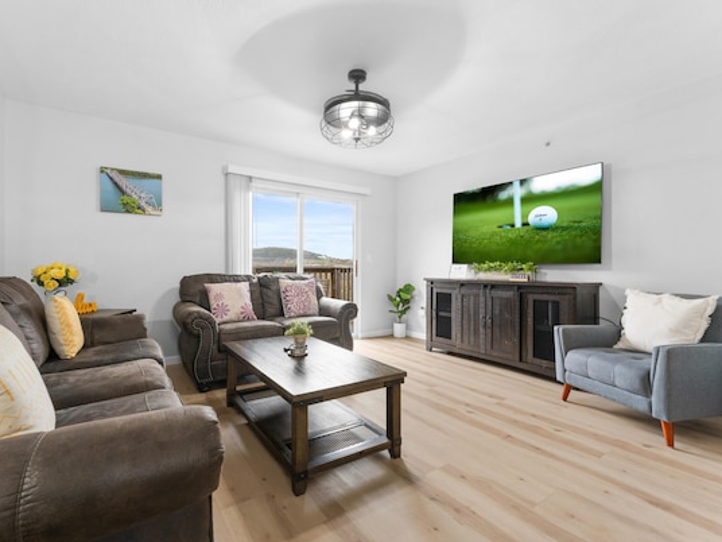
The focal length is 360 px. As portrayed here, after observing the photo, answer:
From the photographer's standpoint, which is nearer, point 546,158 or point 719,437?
point 719,437

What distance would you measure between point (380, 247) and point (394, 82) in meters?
2.88

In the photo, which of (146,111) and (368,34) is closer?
(368,34)

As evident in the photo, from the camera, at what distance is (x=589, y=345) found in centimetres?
288

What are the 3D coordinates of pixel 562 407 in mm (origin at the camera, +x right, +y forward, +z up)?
(1449, 2757, -992)

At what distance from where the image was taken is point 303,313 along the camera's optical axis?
3779mm

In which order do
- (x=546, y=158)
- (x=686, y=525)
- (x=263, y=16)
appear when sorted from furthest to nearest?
1. (x=546, y=158)
2. (x=263, y=16)
3. (x=686, y=525)

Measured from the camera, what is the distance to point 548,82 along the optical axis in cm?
282

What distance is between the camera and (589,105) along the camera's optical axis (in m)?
3.29

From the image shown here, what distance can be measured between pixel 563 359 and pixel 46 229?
4435 millimetres

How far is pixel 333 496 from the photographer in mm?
1641

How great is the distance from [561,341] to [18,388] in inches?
123

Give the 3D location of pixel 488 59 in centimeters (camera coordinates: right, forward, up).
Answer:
(84, 246, 142)

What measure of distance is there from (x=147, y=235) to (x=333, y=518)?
10.3 feet

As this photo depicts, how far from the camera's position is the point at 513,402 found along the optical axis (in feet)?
9.29

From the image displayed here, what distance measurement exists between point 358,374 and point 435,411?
97 cm

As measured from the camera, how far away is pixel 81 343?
83.6 inches

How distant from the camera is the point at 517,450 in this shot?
211 centimetres

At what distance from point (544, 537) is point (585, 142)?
11.0 feet

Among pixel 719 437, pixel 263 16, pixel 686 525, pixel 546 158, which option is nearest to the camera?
pixel 686 525

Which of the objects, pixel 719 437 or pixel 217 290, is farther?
pixel 217 290

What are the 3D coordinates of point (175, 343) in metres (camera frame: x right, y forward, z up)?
(-1.96, 3.62, -0.75)

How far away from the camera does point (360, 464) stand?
1909 mm
